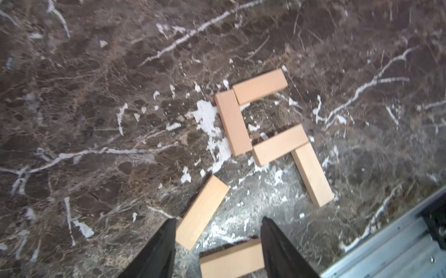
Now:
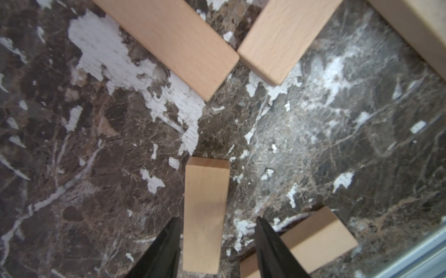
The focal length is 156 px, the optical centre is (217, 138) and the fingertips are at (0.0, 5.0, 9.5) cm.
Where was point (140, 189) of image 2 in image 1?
[176, 176]
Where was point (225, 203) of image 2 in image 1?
[216, 208]
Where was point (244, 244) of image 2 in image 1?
[209, 244]
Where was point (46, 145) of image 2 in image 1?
[149, 127]
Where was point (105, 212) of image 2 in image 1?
[146, 177]
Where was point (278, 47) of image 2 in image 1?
[265, 154]
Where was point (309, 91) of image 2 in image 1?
[268, 176]
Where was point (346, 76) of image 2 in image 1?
[282, 178]
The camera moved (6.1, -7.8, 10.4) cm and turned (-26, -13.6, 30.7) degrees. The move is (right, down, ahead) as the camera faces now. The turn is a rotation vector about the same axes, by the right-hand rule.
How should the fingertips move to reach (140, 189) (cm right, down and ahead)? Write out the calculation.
Match in image 1: (176, 176)
Lens distortion: small
Without the rotation = (176, 176) rotated by (26, 13.6, -30.7) degrees = (219, 112)
Parallax in x = 219 - 140 = 79 px
Pixels from centre = 219 - 217 = 2 px
Depth = (focal length * move right - pixels from centre * move ahead) / parallax = (156 * 6.1 - 2 * 10.4) / 79 = (951.6 - 20.8) / 79 = 930.8 / 79 = 11.8 cm
Right of the camera ≈ -5.9 cm
Down from the camera ≈ 3.6 cm
From the fingertips = (right, down, depth) - fingertips = (-5.9, 3.6, 11.8) - (0.0, 5.0, 9.5) = (-5.9, -1.4, 2.3) cm
Between the fingers? no
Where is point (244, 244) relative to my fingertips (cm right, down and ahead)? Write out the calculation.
Match in image 1: (209, 244)
Lens distortion: small
Without the rotation = (209, 244) rotated by (26, 13.6, -30.7) degrees = (275, 147)
Parallax in y = 147 - 244 = -97 px
Pixels from centre = 147 - 138 = 9 px
Depth = (focal length * move down - pixels from centre * move ahead) / parallax = (156 * (-7.8) - 9 * 10.4) / (-97) = (-1216.8 - 93.6) / (-97) = -1310.4 / (-97) = 13.5 cm
Right of the camera ≈ 2.3 cm
Down from the camera ≈ 8.6 cm
From the fingertips = (right, down, depth) - fingertips = (2.3, 8.6, 13.5) - (0.0, 5.0, 9.5) = (2.3, 3.6, 4.0) cm
Between the fingers? no
